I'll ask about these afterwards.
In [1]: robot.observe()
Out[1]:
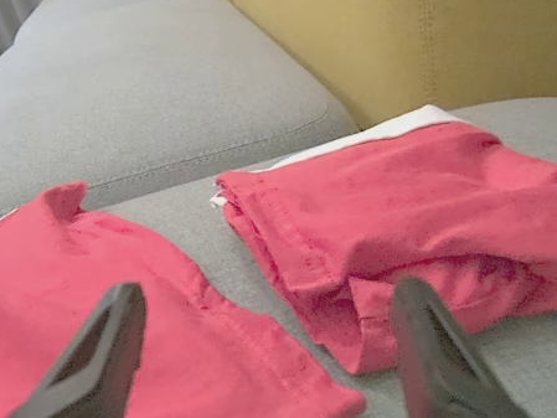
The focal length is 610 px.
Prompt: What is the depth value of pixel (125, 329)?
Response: The range from the camera to pixel (125, 329) is 3.7 inches.

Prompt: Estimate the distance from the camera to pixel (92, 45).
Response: The range from the camera to pixel (92, 45) is 40.6 inches.

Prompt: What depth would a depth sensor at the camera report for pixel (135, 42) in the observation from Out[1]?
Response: The estimated depth of pixel (135, 42) in the observation from Out[1] from the camera is 38.2 inches.

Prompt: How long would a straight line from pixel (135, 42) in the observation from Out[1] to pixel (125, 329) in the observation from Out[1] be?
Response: Pixel (135, 42) in the observation from Out[1] and pixel (125, 329) in the observation from Out[1] are 37.0 inches apart.

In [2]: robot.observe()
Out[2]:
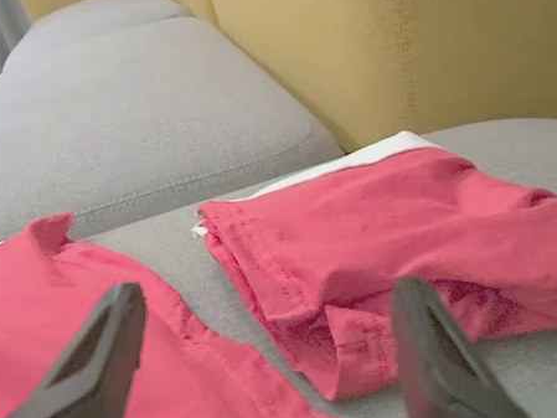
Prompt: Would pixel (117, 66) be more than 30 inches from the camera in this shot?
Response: yep

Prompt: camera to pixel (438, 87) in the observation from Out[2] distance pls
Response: Pixel (438, 87) in the observation from Out[2] appears at a camera distance of 23.8 inches.

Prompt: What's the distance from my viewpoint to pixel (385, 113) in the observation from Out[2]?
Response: The camera is separated from pixel (385, 113) in the observation from Out[2] by 25.3 inches.

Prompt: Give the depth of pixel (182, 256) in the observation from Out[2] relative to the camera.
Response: Pixel (182, 256) in the observation from Out[2] sits 14.3 inches from the camera.

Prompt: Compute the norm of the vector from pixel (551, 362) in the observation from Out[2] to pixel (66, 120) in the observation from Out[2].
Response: The actual distance between pixel (551, 362) in the observation from Out[2] and pixel (66, 120) in the observation from Out[2] is close to 26.4 inches.

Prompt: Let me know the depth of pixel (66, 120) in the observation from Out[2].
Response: The camera depth at pixel (66, 120) in the observation from Out[2] is 30.2 inches.

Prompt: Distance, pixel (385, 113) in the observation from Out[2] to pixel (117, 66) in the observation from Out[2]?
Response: The 3D distance between pixel (385, 113) in the observation from Out[2] and pixel (117, 66) in the observation from Out[2] comes to 21.9 inches.

